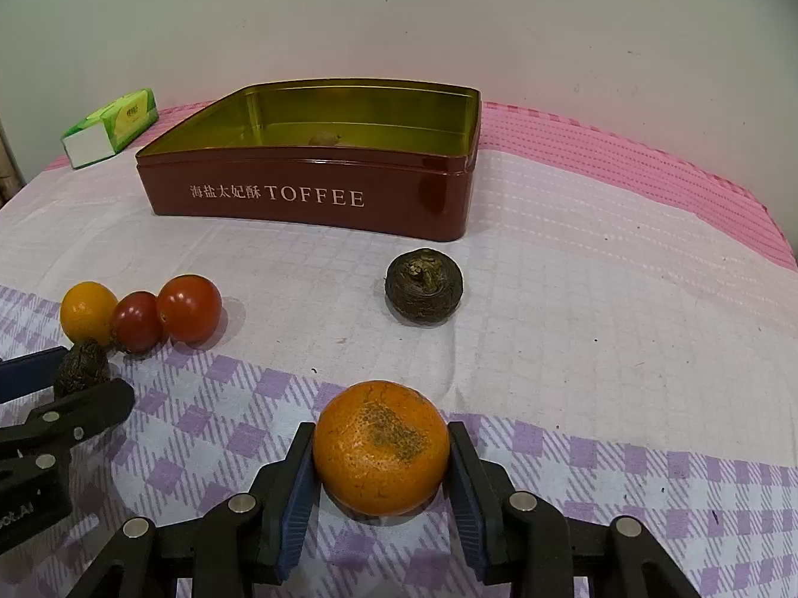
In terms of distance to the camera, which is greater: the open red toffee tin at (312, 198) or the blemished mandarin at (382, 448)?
The open red toffee tin sits farther back.
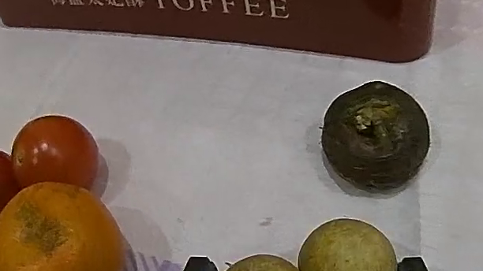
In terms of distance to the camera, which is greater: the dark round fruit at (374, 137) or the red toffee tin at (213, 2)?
The red toffee tin sits farther back.
